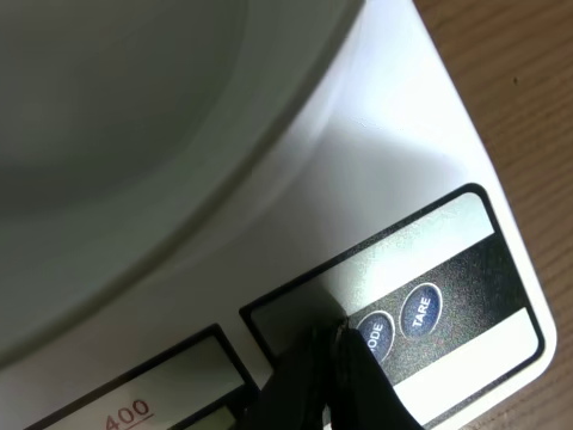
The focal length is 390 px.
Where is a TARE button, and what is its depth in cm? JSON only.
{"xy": [421, 306], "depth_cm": 10.0}
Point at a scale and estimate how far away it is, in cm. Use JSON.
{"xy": [382, 245], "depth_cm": 9.7}
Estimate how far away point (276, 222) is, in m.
0.09
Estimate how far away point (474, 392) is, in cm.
10.7
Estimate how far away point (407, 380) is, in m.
0.10
